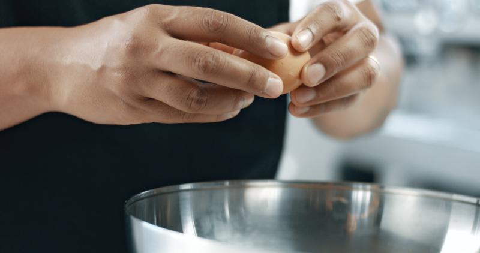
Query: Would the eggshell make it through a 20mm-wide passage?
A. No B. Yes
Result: A
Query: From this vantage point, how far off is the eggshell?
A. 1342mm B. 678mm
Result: B
